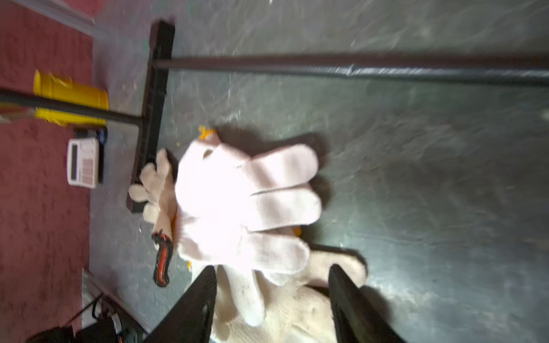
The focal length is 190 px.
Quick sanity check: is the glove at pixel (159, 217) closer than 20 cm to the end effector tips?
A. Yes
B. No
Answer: A. Yes
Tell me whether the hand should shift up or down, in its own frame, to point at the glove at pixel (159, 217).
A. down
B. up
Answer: A. down
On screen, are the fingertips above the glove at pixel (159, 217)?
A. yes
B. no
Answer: B. no
